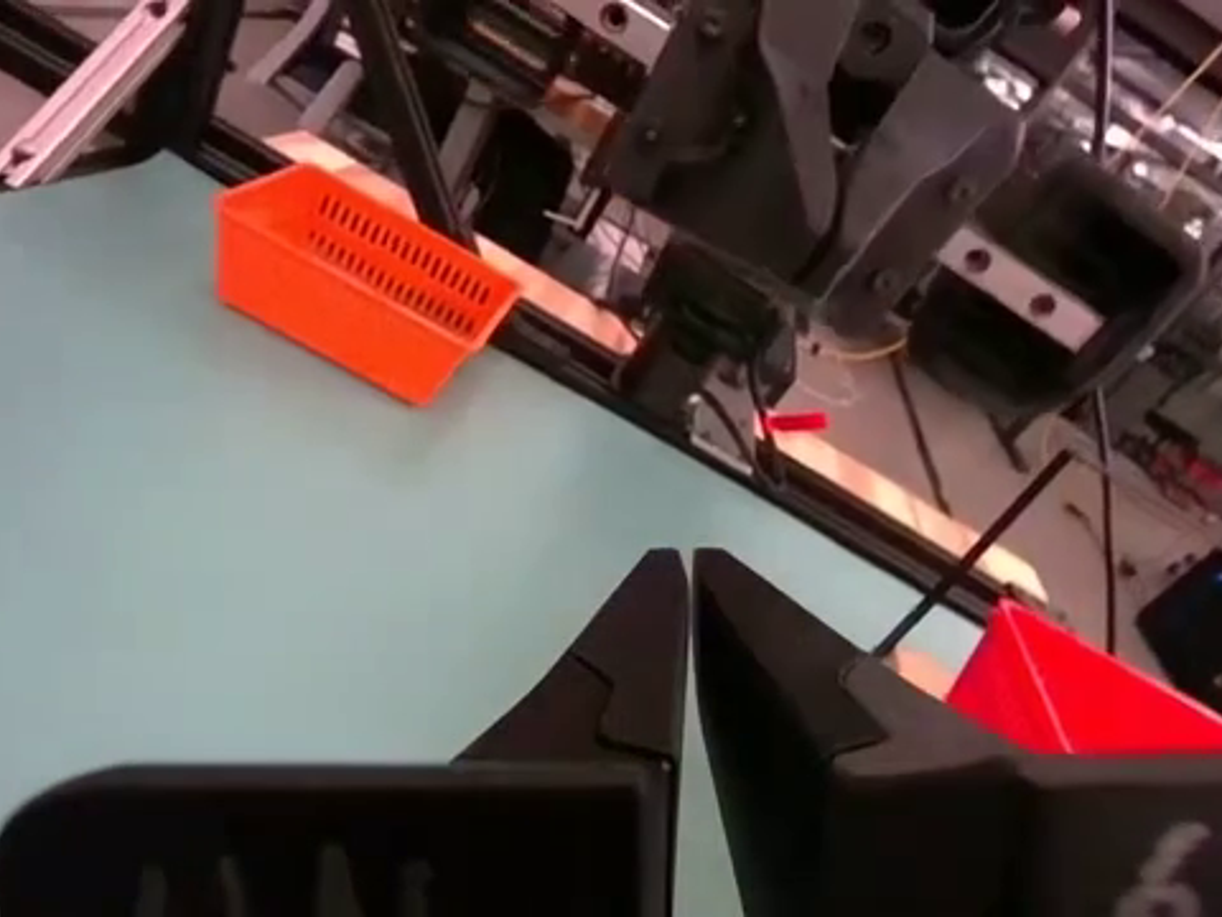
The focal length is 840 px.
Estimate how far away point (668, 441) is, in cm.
55.6
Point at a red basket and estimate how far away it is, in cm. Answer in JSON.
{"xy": [1029, 691], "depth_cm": 34.0}
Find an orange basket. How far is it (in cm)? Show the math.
Pixel: (334, 301)
Edges: (218, 204), (477, 350)
Span in the image = √((477 − 218)² + (350 − 204)²) = 297 px
True span ≈ 14.0 cm
Distance from the camera = focal length × true span / span in the image = 840 × 14.0 / 297 = 39.6 cm
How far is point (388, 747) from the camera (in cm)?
28.2
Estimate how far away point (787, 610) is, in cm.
8.6
